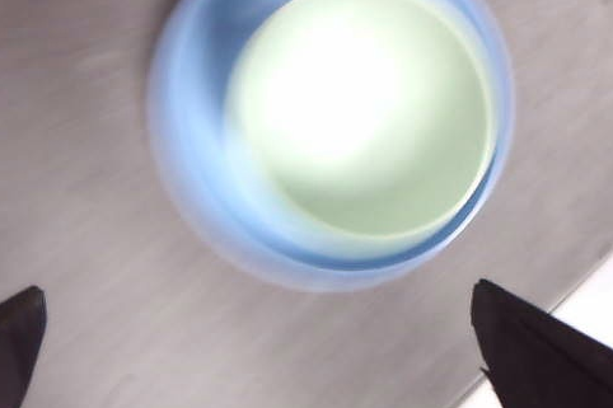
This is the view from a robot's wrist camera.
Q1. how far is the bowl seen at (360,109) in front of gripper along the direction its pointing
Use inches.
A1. Approx. 9.2 inches.

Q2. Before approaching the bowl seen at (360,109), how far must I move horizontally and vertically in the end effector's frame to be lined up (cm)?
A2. Shift 5.9 centimeters right and 2.3 centimeters down.

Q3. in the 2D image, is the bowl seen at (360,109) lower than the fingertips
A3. No.

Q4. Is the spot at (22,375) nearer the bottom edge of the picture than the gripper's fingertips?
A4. Yes.

